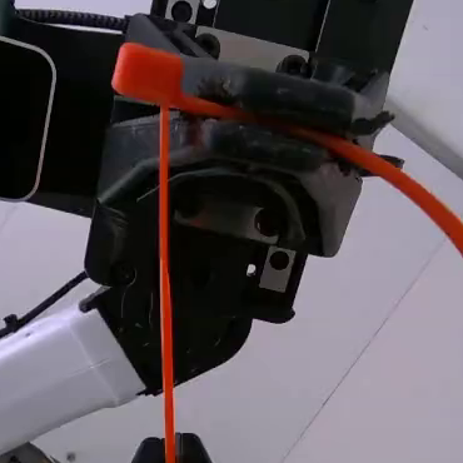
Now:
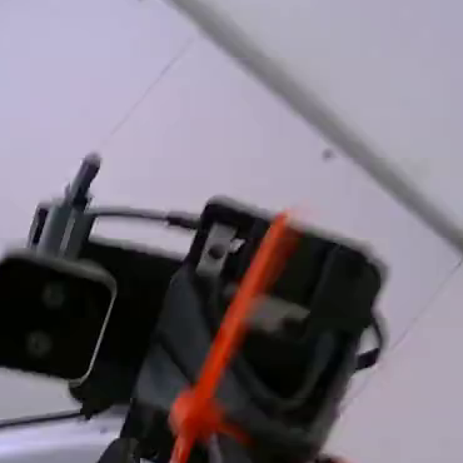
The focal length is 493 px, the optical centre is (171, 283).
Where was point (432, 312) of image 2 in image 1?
[445, 253]
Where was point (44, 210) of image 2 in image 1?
moved
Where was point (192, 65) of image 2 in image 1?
hidden
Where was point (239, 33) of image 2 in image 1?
out of view
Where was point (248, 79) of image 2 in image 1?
hidden
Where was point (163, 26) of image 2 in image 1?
out of view
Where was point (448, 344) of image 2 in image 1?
out of view
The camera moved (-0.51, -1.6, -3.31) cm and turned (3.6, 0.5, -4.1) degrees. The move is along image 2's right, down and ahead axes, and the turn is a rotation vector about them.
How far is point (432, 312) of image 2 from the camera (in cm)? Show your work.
Match in image 1: (445, 253)
Lens distortion: small
Without the rotation = (445, 253) rotated by (-3.6, -0.5, 4.1) degrees = (440, 303)
Parallax in y = 303 - 312 = -9 px, too small to triangulate
Depth ≈ 81.2 cm
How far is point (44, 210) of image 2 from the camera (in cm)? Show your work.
Match in image 1: it moved, so can't triangulate
Depth ≈ 19.1 cm
